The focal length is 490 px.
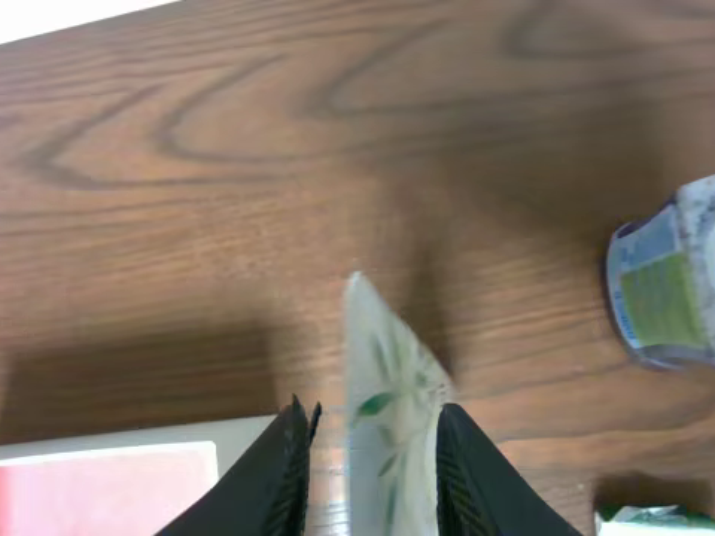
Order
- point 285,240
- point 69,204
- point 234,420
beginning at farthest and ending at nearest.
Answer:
point 69,204 → point 285,240 → point 234,420

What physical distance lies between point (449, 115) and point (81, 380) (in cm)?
28.8

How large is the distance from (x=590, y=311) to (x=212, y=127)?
0.875ft

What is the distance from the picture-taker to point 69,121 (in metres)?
0.345

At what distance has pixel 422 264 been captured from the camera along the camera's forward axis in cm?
29.1

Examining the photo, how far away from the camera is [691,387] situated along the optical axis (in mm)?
257

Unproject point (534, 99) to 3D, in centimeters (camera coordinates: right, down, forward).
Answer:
(11.2, -10.7, 30.0)

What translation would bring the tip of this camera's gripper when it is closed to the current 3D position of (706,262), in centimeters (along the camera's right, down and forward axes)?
(12.1, -3.6, 7.1)

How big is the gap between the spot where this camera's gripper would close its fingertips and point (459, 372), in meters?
0.192

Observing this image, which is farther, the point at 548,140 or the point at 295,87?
the point at 295,87

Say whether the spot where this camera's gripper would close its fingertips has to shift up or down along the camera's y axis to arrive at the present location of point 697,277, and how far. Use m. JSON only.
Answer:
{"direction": "up", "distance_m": 0.031}

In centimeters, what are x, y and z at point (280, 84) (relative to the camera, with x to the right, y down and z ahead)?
(-5.1, -12.4, 32.7)

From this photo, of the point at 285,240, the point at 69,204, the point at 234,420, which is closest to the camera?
the point at 234,420

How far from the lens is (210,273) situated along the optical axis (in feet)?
1.016

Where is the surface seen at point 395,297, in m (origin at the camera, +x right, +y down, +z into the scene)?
(0.023, 0.017, 0.290)

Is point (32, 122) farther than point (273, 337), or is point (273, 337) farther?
point (32, 122)

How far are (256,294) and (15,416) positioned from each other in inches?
6.81

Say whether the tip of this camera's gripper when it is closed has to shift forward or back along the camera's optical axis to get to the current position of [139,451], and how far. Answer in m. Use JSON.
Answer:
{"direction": "forward", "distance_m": 0.110}

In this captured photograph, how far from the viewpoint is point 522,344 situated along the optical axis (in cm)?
27.5

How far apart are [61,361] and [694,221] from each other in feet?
1.158

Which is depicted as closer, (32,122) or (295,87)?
(295,87)

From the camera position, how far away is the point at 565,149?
0.957 ft

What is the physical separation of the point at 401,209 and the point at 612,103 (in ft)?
0.481

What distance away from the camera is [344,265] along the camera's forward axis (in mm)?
298

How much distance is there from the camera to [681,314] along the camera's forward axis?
18.5 centimetres

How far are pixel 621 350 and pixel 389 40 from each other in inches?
9.53

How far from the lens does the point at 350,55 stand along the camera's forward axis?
0.323 m
